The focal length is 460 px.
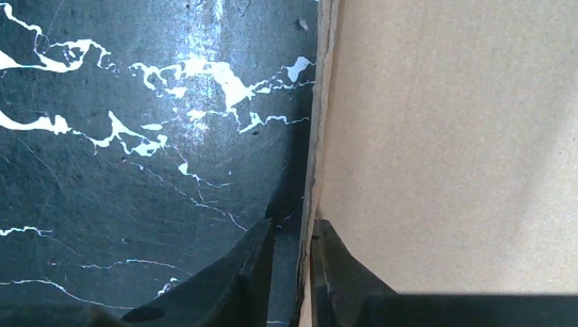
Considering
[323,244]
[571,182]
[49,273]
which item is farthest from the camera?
[49,273]

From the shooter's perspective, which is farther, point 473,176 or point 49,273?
point 49,273

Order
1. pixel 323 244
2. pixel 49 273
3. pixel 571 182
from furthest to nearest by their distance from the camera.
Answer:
1. pixel 49 273
2. pixel 571 182
3. pixel 323 244

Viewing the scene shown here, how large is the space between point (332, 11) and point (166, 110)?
0.191ft

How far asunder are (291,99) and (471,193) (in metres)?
0.064

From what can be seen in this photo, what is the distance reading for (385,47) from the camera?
0.432ft

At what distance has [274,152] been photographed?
0.479 ft

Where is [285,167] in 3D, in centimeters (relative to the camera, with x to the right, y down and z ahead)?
(-0.1, 0.1, 14.7)

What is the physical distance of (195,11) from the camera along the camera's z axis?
0.442 feet

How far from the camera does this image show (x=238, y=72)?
13.9 cm

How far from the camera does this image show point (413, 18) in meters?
0.128

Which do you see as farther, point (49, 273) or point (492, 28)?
point (49, 273)

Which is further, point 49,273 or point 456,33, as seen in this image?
point 49,273

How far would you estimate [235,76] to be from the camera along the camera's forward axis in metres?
0.139

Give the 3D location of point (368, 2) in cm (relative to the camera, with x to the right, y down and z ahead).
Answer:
(2.2, -4.5, 12.8)

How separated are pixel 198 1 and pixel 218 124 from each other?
3.6 centimetres

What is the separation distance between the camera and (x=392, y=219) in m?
0.149

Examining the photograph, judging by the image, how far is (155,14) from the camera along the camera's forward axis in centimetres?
13.6

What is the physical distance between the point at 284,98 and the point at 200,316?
0.274ft

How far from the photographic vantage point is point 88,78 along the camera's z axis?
143 mm

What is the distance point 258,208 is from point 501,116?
0.081 metres

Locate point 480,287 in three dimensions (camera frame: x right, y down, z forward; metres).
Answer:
(0.066, 0.043, 0.154)

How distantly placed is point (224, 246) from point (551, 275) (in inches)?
4.42
